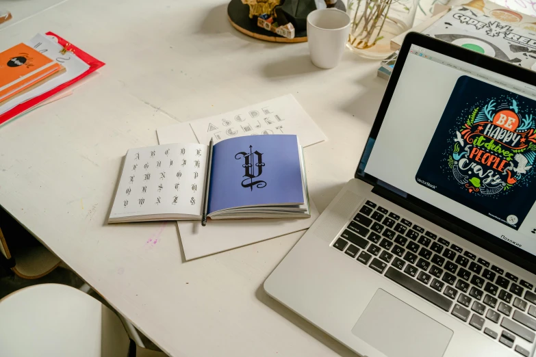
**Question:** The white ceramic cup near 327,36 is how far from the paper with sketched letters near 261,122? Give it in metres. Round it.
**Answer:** 0.20 m

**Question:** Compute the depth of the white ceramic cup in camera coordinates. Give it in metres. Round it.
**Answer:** 0.95 m

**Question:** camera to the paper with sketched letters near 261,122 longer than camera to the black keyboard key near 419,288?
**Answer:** Yes

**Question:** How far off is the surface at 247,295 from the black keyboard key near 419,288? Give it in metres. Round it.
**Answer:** 0.22 m

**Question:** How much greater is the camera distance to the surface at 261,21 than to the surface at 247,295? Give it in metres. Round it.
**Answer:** 0.38 m

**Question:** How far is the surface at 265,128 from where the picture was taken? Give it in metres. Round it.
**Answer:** 0.90 m

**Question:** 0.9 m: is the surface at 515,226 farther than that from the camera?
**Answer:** No

